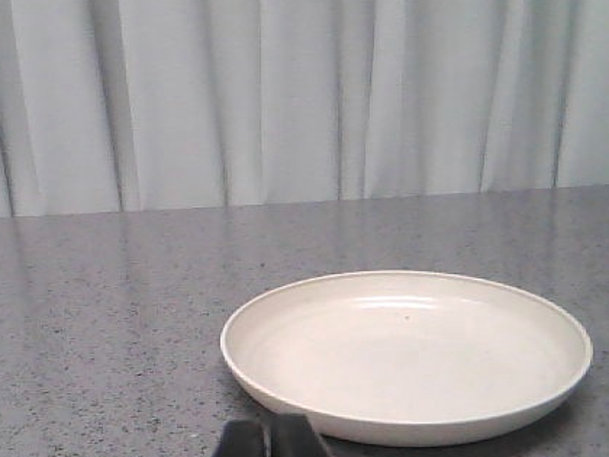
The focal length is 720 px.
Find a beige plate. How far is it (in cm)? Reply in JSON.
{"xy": [400, 359], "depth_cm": 41.4}
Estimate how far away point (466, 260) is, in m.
0.593
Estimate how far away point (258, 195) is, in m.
0.822
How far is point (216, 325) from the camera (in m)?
0.492
